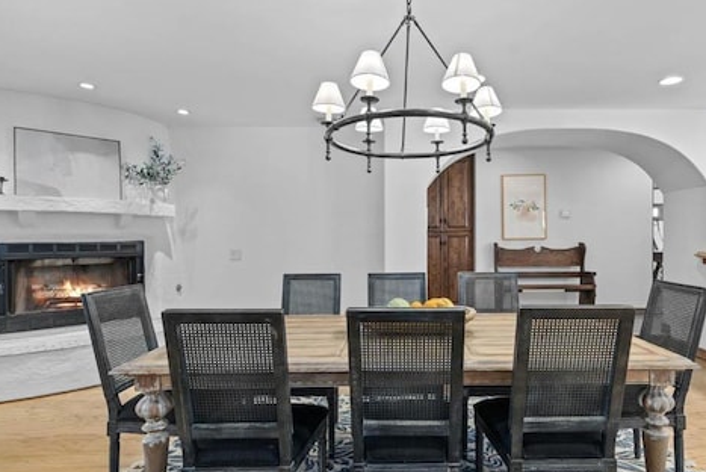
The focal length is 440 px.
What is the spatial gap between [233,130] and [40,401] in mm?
2836

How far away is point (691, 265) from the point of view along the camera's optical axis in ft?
12.8

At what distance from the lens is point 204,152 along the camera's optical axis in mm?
4831

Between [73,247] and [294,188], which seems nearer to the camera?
[73,247]

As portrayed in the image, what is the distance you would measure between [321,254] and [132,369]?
3.06 meters

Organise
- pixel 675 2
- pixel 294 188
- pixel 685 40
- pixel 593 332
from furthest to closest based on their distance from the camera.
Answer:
pixel 294 188, pixel 685 40, pixel 675 2, pixel 593 332

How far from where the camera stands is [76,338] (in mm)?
3721

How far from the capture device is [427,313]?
135 cm

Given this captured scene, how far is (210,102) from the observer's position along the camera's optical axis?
156 inches

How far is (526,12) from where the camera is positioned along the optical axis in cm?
223

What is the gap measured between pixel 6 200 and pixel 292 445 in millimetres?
3205

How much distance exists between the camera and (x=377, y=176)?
15.0ft

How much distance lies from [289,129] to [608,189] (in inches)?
168

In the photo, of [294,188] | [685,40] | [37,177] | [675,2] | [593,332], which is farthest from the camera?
[294,188]

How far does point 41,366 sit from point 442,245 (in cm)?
433

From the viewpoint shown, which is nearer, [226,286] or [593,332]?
[593,332]

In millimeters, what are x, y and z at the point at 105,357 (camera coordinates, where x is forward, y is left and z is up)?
(1980, 1022, -512)

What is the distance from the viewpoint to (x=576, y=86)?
128 inches

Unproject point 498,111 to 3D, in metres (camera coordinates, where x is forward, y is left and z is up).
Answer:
(2.11, -0.71, 0.61)

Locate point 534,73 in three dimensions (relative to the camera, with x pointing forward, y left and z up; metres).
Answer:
(3.04, -1.30, 1.15)

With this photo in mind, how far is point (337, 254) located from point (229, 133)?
169 cm

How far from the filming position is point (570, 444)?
1.47m

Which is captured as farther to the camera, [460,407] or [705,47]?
[705,47]
